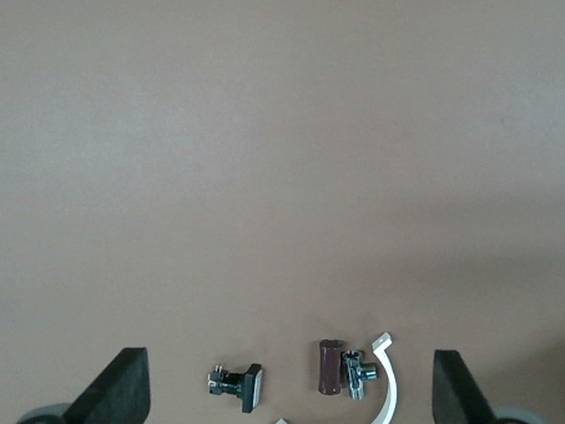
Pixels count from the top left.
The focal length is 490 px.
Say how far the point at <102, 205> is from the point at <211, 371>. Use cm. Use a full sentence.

The point at <211, 371> lies at a distance from the point at <102, 205> of about 24.9 cm.

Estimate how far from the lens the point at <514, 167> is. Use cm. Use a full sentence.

The point at <514, 167> lies at roughly 58.8 cm from the camera.

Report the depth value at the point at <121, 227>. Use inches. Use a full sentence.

From the viewpoint of this photo, the point at <121, 227> is 24.3 in away.

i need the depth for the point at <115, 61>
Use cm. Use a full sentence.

The estimated depth of the point at <115, 61> from the camera is 59.8 cm.

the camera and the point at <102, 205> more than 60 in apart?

no

